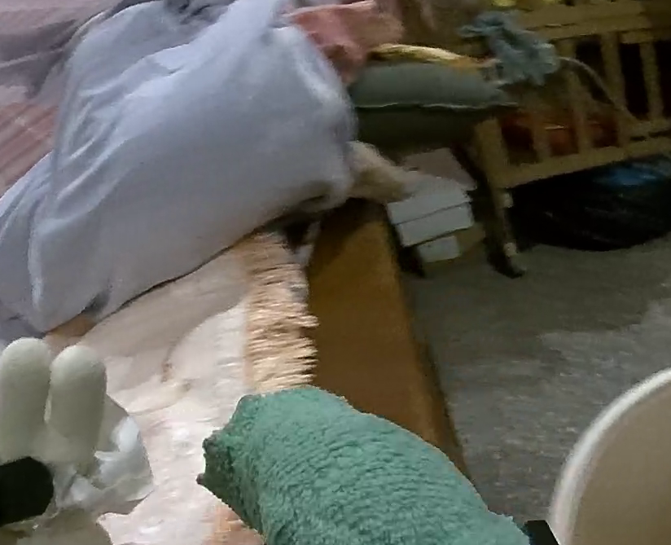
When the spot at (40, 327) and the spot at (657, 348) are compared by distance to the camera, the closer is the spot at (40, 327).
The spot at (168, 532) is at a depth of 0.216 m.
Looking through the camera, the spot at (460, 113) is about 0.486 m away.
